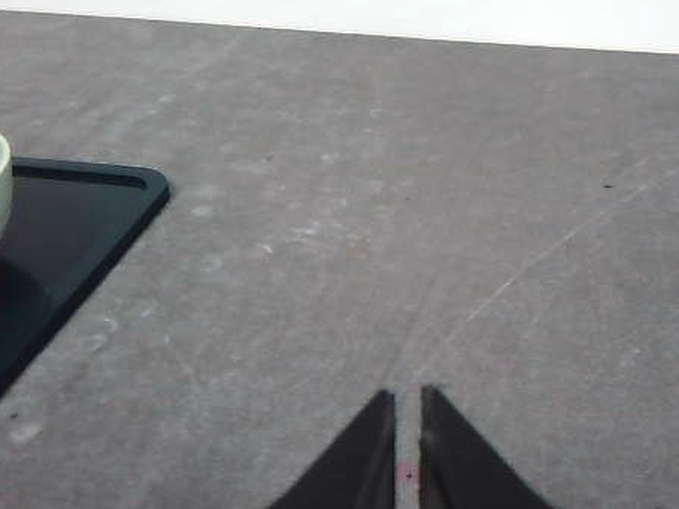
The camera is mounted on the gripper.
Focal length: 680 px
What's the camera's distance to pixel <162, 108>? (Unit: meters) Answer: approx. 0.546 m
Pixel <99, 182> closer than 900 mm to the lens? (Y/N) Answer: Y
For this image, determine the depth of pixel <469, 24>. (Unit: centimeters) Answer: approx. 68.5 cm
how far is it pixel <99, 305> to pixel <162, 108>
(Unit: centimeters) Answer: approx. 24.5 cm
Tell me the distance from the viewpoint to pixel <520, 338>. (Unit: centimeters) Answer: approx. 31.4 cm
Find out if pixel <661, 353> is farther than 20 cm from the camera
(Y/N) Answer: Y
